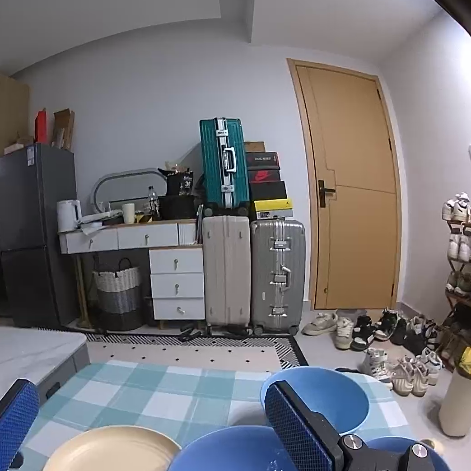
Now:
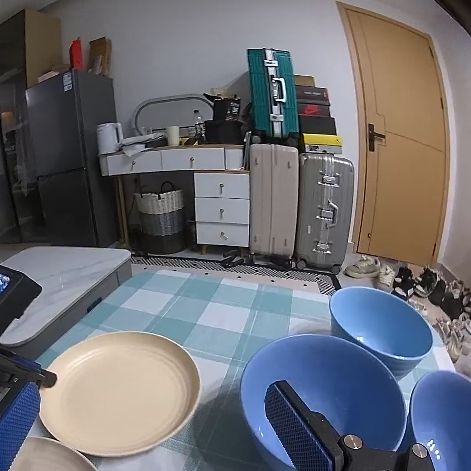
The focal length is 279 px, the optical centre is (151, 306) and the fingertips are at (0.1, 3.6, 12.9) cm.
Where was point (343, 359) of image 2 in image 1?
[267, 447]
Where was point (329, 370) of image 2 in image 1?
[256, 456]
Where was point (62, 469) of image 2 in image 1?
out of view
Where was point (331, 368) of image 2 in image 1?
[257, 454]
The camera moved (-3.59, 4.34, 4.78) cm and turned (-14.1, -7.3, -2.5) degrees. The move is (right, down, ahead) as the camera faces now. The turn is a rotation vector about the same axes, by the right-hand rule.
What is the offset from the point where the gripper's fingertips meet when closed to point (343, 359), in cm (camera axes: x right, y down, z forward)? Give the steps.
Match in image 1: (267, 447)
Lens distortion: too large to triangulate
Depth by eye ~ 24.0 cm
Right of the camera ~ 20.4 cm
Down from the camera ~ 5.7 cm
From the fingertips = (right, down, depth) - fingertips = (20.4, 5.7, 24.0) - (0.1, 3.6, 12.9) = (20.3, 2.1, 11.1) cm
Between the fingers? no
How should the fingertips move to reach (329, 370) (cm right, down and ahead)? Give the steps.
Match in image 1: (256, 456)
Lens distortion: too large to triangulate
Depth by eye ~ 25.1 cm
Right of the camera ~ 19.3 cm
Down from the camera ~ 6.9 cm
From the fingertips = (right, down, depth) - fingertips = (19.3, 6.9, 25.1) - (0.1, 3.6, 12.9) = (19.2, 3.3, 12.2) cm
Between the fingers? no
